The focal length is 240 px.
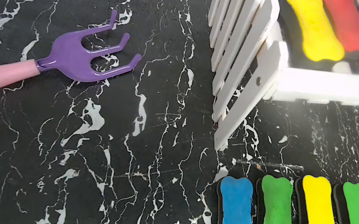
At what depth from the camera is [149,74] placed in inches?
12.87

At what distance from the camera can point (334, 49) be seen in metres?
0.175

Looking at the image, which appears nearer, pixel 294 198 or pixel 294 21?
pixel 294 21

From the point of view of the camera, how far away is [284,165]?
0.291 meters

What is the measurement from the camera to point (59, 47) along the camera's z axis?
0.314m

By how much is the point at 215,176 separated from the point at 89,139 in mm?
146

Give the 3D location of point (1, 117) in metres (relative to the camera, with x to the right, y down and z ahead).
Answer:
(-0.182, 0.006, 0.287)

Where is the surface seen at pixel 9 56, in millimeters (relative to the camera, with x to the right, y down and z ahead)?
(-193, -60, 318)

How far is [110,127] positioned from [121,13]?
0.164m

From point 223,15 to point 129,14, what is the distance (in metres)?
0.146

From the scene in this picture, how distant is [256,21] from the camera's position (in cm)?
18.2

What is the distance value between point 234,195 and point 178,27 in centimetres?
23.8

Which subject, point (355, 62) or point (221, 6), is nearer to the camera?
point (355, 62)

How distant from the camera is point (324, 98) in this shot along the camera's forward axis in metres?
0.164

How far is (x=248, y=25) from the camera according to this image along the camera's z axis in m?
0.199

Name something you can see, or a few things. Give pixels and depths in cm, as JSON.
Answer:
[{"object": "pink handle", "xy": [30, 71], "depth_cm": 29.9}]

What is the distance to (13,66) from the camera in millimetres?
295

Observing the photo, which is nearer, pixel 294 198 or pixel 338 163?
pixel 294 198
